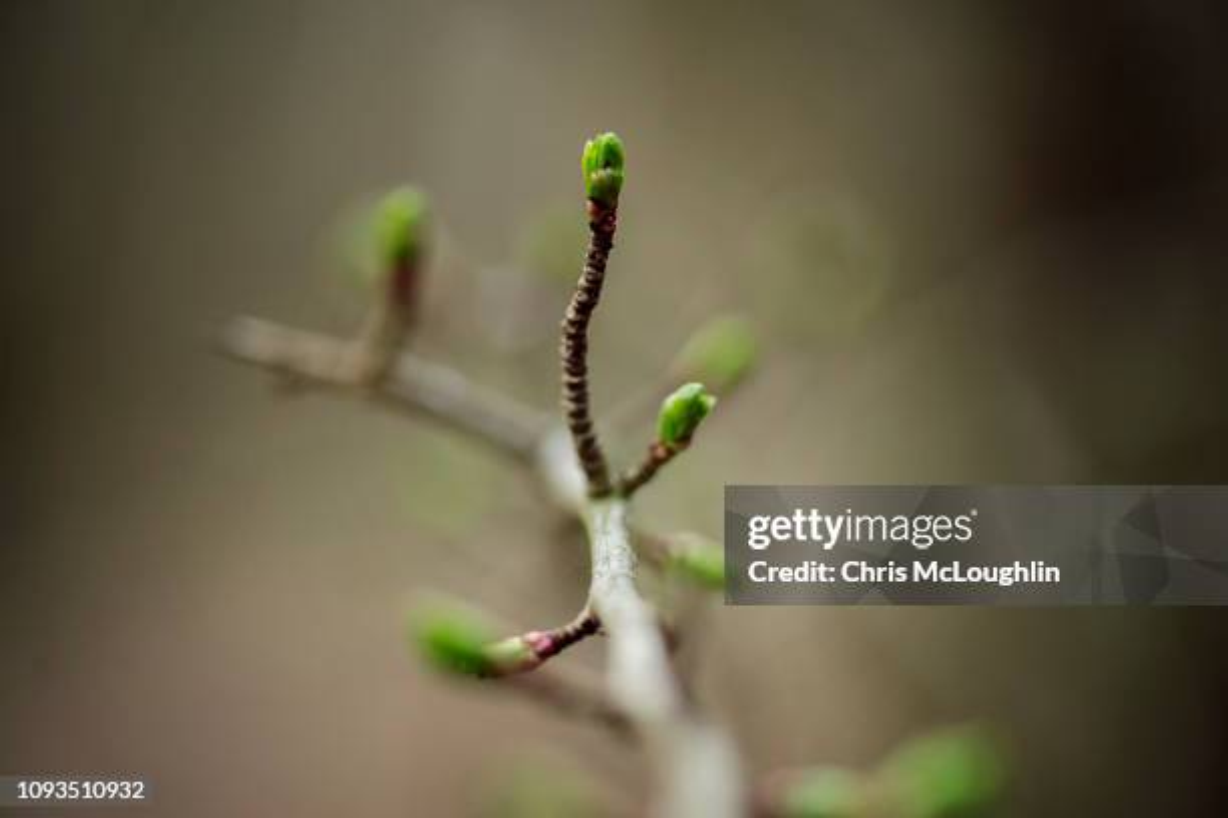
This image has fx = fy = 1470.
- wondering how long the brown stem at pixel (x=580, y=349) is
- 2.4 cm.
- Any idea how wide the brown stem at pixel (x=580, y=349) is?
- 0.2 cm.
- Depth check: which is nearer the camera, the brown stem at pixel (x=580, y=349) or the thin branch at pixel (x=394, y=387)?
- The brown stem.
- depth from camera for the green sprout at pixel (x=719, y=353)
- 16.4 cm.
